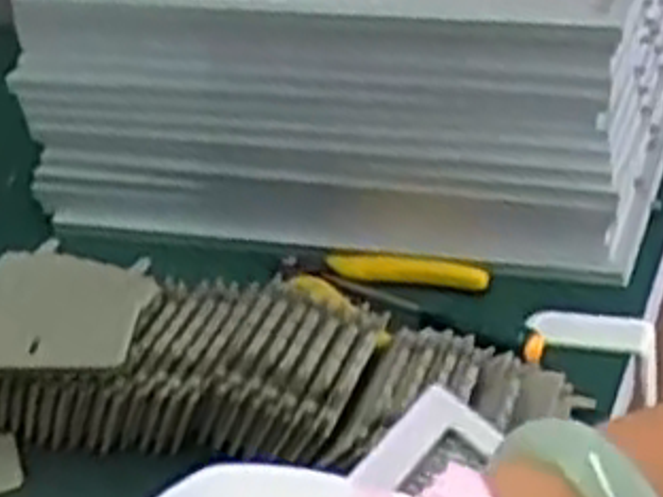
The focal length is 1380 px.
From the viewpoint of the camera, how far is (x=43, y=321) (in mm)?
624

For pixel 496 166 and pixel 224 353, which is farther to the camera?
pixel 496 166

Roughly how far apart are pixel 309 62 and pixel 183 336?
0.568ft

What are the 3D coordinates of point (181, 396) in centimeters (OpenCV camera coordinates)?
(-6.6, 6.5, 60.9)

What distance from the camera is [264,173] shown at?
29.46 inches

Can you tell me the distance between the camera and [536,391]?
60.6cm

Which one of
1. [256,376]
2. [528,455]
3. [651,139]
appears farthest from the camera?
[651,139]

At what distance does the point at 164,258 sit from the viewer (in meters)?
0.79

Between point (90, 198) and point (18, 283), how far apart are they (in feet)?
0.48

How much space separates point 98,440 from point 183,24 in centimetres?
23.1

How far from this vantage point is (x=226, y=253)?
0.78 m

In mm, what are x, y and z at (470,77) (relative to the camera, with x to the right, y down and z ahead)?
(69, -84, 679)

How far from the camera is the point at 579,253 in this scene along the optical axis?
704mm

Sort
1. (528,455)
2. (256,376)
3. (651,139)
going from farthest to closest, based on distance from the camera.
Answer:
(651,139), (256,376), (528,455)

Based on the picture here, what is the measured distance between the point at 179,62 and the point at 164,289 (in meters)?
0.15

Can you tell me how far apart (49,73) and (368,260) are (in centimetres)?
20.8

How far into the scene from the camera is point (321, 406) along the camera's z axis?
0.58 metres

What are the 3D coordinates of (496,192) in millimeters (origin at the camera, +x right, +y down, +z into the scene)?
(83, -29, 693)

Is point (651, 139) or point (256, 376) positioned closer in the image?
point (256, 376)

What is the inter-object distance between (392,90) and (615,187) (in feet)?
0.41

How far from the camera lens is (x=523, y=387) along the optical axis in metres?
0.60

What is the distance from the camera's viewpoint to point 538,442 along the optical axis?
0.976ft

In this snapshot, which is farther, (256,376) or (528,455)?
(256,376)
